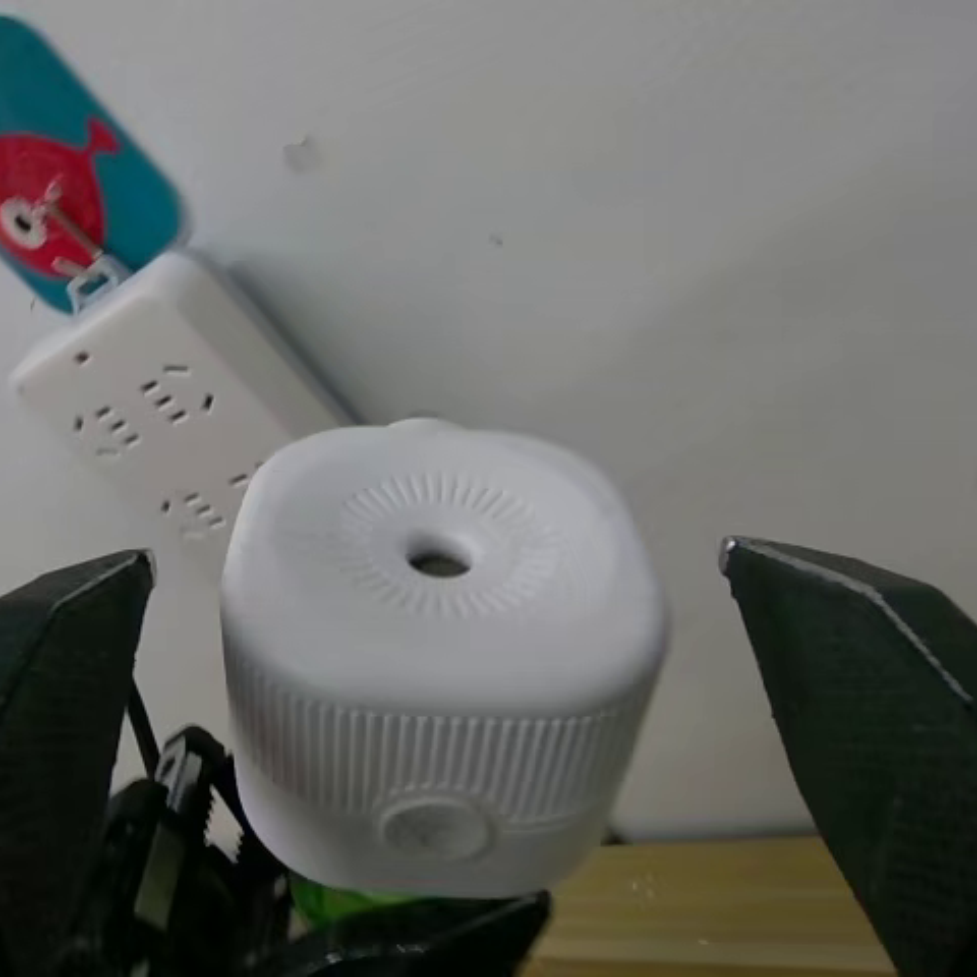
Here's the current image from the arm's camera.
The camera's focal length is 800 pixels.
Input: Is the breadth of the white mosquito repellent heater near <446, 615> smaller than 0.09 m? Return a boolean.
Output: true
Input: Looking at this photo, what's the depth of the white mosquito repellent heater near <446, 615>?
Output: 0.087 m
